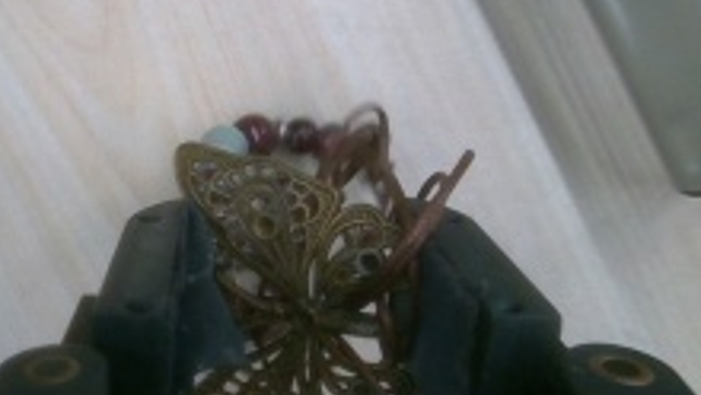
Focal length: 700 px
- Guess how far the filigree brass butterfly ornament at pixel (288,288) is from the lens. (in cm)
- 9.7 centimetres.
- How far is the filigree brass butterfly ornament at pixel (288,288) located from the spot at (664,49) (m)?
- Roughly 0.093 metres.
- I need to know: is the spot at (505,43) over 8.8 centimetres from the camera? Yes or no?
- Yes.
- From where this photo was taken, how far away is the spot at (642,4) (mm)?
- Maybe 146 millimetres.
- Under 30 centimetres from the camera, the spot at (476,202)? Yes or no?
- Yes.
